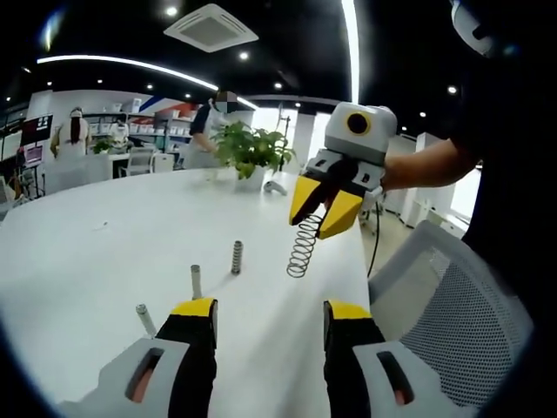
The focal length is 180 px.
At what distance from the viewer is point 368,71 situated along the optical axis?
2245mm

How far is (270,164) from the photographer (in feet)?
2.812

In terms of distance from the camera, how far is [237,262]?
281 millimetres

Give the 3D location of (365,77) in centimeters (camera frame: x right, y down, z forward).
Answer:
(170.5, -264.3, 243.8)

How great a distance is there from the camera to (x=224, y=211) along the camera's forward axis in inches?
21.58

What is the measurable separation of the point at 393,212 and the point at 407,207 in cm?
71.4

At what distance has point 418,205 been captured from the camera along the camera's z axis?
351.5 centimetres

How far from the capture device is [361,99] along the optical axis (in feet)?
10.978

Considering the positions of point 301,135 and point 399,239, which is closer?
point 399,239

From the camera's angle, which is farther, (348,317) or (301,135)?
(301,135)

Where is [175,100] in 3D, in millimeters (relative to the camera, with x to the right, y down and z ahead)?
(-2821, -3231, 3828)

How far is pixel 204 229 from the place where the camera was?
412mm

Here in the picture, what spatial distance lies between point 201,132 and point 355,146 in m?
1.414

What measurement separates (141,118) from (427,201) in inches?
287.71

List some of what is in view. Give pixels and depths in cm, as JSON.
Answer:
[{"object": "potted plant", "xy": [253, 152], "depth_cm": 79.9}]

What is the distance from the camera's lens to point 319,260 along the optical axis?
0.364 m

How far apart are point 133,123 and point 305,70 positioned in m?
4.233

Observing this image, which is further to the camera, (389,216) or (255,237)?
(389,216)
